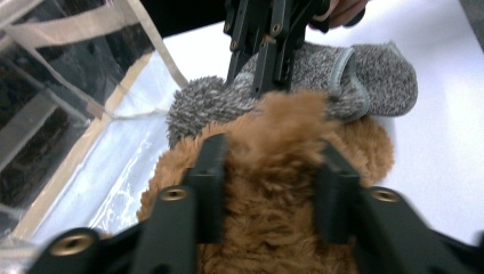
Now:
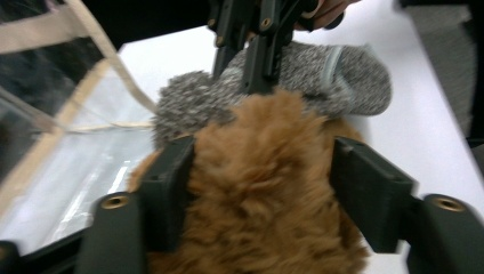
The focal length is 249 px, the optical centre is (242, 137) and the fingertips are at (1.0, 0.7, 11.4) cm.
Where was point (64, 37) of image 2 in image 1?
[117, 26]
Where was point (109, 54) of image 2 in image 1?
[154, 39]
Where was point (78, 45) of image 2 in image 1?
[128, 32]
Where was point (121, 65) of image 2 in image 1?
[165, 49]
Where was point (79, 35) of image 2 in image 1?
[129, 23]
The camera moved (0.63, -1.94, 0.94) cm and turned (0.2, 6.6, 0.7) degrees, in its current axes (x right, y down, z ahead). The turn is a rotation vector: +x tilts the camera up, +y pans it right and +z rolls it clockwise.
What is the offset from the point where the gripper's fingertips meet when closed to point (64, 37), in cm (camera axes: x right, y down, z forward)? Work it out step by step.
Match in image 1: (117, 26)
Lens distortion: small
With the camera's turn undone = (117, 26) rotated by (-0.2, -6.6, -0.7) degrees = (77, 21)
Disparity in y = 21 − 37 = -16 px
Pixels from centre = 21 − 137 = -116 px
Depth = (focal length × move down − pixels from centre × move ahead) ÷ disparity = (249 × (-1.94) − (-116) × 0.94) ÷ (-16) = (-483.06 − (-109.04)) ÷ (-16) = -374.02 ÷ (-16) = 23.4 cm
Right of the camera ≈ -16.9 cm
Down from the camera ≈ -9.5 cm
Offset = (right, down, depth) − fingertips = (-16.9, -9.5, 23.4) − (1.0, 0.7, 11.4) = (-17.9, -10.2, 12.0) cm
If I closed now, would that point be between the fingertips? no
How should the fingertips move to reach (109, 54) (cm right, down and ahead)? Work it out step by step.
Match in image 1: (154, 39)
Lens distortion: small
With the camera's turn undone = (154, 39) rotated by (-0.2, -6.6, -0.7) degrees = (119, 36)
Disparity in y = 36 − 54 = -18 px
Pixels from centre = 36 − 137 = -101 px
Depth = (focal length × move down − pixels from centre × move ahead) ÷ disparity = (249 × (-1.94) − (-101) × 0.94) ÷ (-18) = (-483.06 − (-94.94)) ÷ (-18) = -388.12 ÷ (-18) = 21.6 cm
Right of the camera ≈ -11.7 cm
Down from the camera ≈ -7.3 cm
Offset = (right, down, depth) − fingertips = (-11.7, -7.3, 21.6) − (1.0, 0.7, 11.4) = (-12.7, -8.0, 10.2) cm
If I closed now, would that point be between the fingertips? no
